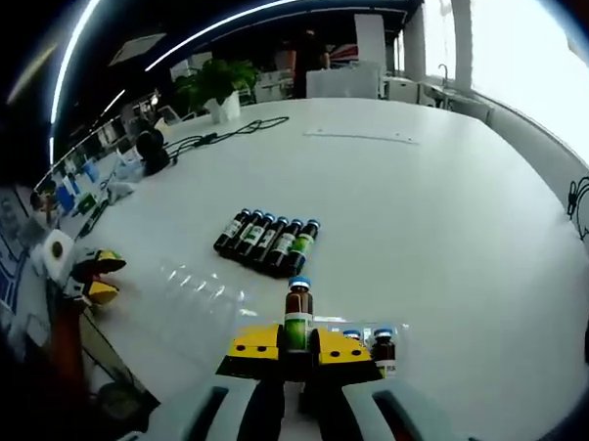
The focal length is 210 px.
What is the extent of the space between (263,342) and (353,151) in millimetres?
391

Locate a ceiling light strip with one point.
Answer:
(247, 13)

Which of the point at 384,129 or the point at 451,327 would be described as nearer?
the point at 451,327

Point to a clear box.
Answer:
(376,343)

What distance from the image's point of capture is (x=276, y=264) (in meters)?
0.197

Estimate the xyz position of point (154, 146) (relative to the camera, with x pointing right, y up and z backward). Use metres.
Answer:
(-0.421, 0.223, -0.482)

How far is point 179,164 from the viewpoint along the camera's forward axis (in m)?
0.518

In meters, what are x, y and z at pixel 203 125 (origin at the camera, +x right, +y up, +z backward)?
(-0.472, 0.485, -0.900)

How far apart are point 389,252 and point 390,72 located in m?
5.907

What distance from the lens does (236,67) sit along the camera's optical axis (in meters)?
0.663

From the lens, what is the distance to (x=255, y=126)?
636 mm

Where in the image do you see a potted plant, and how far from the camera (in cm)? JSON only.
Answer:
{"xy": [212, 84], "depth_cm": 66.1}

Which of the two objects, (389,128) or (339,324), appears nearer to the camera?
(339,324)

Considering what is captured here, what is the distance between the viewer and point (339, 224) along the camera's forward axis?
24.3 cm

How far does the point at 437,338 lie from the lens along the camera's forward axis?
0.398 feet

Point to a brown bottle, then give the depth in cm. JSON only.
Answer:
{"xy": [297, 315], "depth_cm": 10.4}

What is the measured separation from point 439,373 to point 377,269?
0.121m

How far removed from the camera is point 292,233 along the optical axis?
0.736 feet

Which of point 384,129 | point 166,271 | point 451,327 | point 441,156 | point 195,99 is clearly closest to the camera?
point 451,327

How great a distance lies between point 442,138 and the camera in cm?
42.2

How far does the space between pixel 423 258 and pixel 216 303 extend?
0.722 feet
